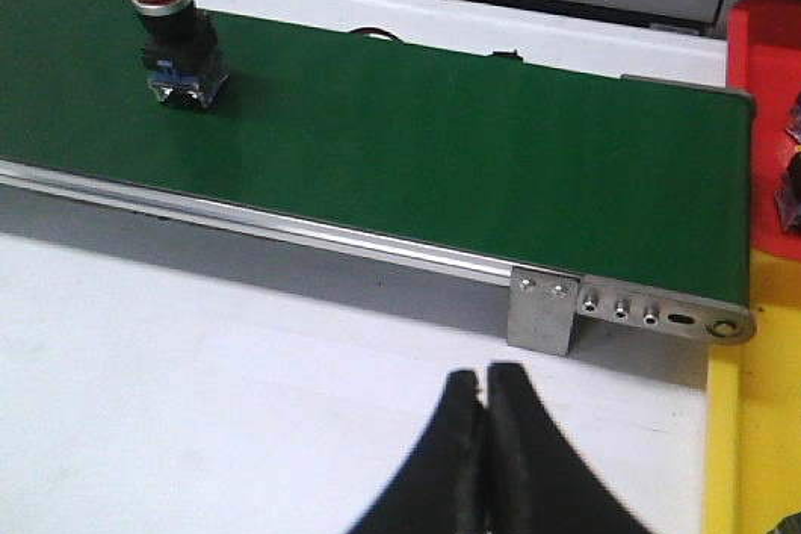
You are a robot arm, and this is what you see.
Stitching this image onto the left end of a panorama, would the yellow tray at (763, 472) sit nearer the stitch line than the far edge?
Yes
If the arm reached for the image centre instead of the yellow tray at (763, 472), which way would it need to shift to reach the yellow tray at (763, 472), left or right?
Right
